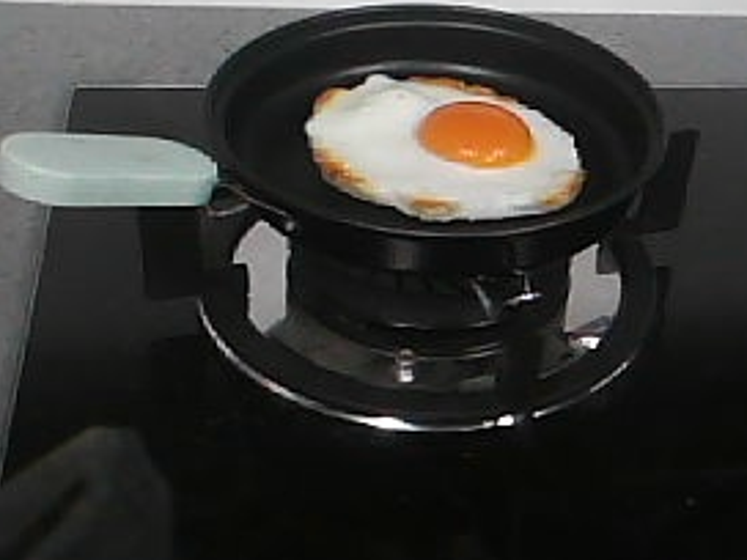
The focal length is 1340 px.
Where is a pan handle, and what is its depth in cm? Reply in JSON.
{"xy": [39, 168], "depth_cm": 36.6}
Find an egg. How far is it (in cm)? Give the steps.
Position in the image: (443, 149)
Opposite edges: (310, 143), (577, 154)
Span in pixels = √((577 - 310)² + (154 - 143)²) = 267 px
True span ≈ 9.6 cm
Depth = focal length · true span / span in pixels = 1340 · 9.6 / 267 = 48.2 cm
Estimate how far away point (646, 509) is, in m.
0.44
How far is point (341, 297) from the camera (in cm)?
47.9
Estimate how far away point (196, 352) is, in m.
0.49
